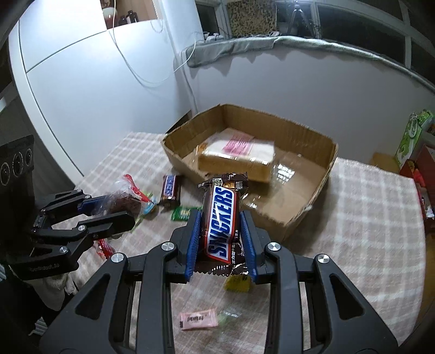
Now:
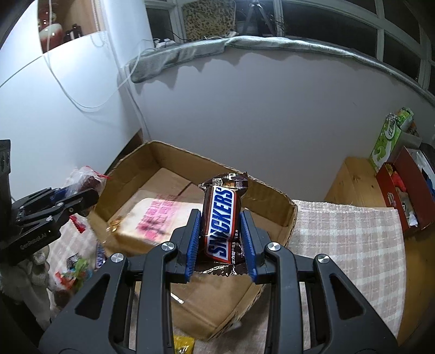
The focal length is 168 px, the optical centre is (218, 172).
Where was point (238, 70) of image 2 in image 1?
[285, 64]
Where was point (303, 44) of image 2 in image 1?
[338, 47]
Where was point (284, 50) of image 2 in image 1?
[322, 51]
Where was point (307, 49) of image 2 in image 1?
[341, 51]
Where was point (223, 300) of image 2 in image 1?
[285, 217]
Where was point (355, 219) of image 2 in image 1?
[379, 177]
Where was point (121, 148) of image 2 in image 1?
[174, 122]
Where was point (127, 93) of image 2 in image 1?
[182, 76]
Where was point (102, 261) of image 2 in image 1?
[172, 189]
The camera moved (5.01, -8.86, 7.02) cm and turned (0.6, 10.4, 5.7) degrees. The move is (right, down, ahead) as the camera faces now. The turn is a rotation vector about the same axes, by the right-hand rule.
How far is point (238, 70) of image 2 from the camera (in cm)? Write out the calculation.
In image 1: (285, 64)
Lens distortion: too large to triangulate
Depth ≈ 47.2 cm
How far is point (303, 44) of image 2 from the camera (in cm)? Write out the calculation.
In image 1: (338, 47)
Lens distortion: too large to triangulate
Depth ≈ 34.9 cm
